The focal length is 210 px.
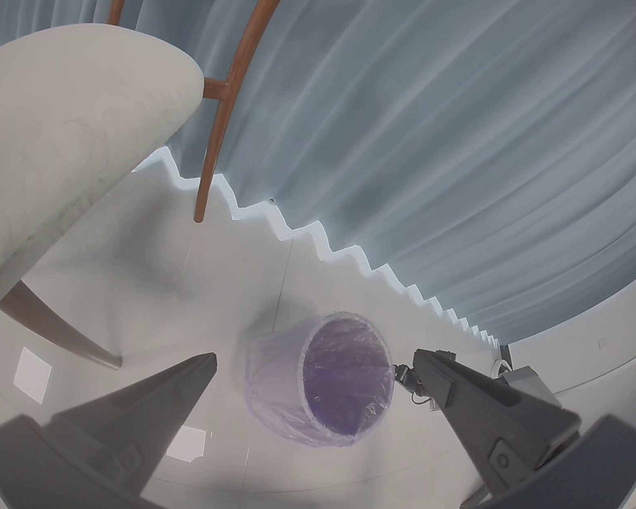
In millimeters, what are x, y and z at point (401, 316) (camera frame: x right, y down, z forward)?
(379, 281, 903)

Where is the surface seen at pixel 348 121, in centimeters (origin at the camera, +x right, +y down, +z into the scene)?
(7.4, -31.4, 45.1)

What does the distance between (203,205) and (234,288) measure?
0.239 meters

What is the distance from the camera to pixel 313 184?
0.584 meters

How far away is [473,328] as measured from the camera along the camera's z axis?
4.149 feet

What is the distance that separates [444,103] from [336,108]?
27.4cm

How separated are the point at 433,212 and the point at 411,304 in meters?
0.501

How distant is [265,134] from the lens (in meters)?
0.468

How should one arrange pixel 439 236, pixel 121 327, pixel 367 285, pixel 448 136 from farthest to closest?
pixel 367 285
pixel 439 236
pixel 448 136
pixel 121 327

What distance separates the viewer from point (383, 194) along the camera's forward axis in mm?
630

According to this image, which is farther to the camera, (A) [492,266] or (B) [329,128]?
(A) [492,266]

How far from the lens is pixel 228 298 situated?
0.529m

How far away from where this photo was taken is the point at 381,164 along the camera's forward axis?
52.9 cm

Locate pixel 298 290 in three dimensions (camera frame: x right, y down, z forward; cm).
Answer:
(-6.3, 11.9, 69.1)

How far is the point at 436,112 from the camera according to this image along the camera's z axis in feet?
1.412

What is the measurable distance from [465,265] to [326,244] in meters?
0.594

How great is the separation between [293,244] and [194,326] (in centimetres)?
43.5

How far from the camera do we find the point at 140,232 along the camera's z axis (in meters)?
0.458

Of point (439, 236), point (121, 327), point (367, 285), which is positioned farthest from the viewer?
point (367, 285)

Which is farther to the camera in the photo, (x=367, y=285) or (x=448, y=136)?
(x=367, y=285)

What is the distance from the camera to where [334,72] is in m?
0.346

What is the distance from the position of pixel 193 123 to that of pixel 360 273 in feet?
2.615

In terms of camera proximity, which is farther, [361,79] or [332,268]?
[332,268]
